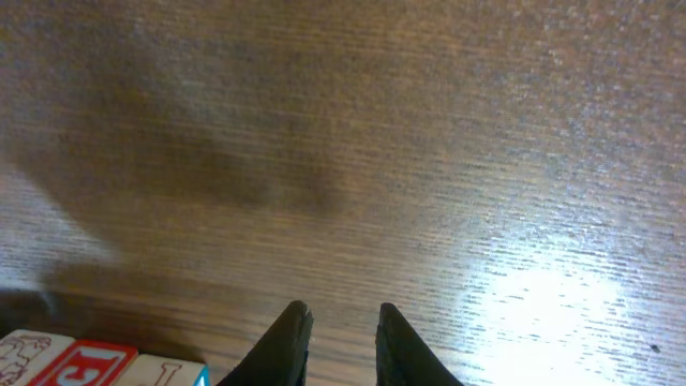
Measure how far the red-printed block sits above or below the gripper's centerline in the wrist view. 54 millimetres down.
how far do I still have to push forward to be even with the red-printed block Around 29 millimetres.
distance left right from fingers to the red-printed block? 103 millimetres left.
